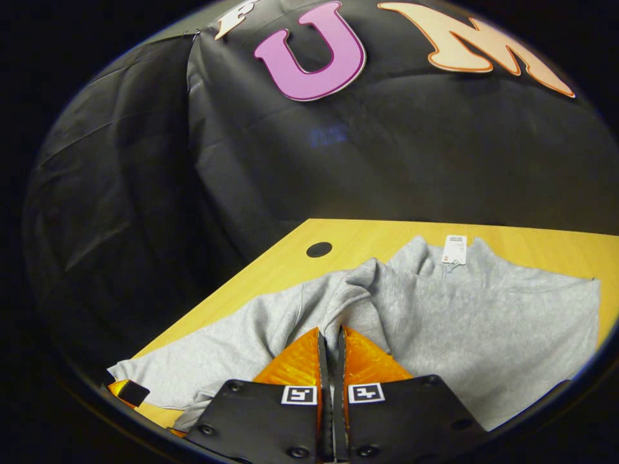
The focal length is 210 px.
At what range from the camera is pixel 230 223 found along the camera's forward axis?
800mm

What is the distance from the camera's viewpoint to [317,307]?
0.878 feet

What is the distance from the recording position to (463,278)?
217 millimetres

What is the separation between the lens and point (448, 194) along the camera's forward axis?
32.8 centimetres

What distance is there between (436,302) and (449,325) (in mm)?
39

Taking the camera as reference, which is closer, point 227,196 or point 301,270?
point 301,270

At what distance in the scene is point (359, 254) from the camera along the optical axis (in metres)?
0.384

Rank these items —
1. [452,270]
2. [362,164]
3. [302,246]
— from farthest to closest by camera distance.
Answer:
[302,246] → [362,164] → [452,270]

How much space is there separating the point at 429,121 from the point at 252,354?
1.574ft

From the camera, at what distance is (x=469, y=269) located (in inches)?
8.95

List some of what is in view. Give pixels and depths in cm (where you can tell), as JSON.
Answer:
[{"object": "wooden table", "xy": [382, 235], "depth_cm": 41.7}, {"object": "sweatshirt", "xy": [498, 335]}, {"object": "grey sleeve", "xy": [356, 299], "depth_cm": 14.5}]

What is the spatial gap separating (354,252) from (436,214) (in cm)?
19.7

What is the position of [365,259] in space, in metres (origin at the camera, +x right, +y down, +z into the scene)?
(0.100, 0.056, 0.361)

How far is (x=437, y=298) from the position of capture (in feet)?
0.666

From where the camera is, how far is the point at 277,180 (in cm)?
56.2

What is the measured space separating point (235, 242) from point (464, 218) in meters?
0.828

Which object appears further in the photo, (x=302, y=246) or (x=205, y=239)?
(x=205, y=239)

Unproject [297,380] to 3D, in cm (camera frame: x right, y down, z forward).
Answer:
(-0.8, 7.4, 6.9)
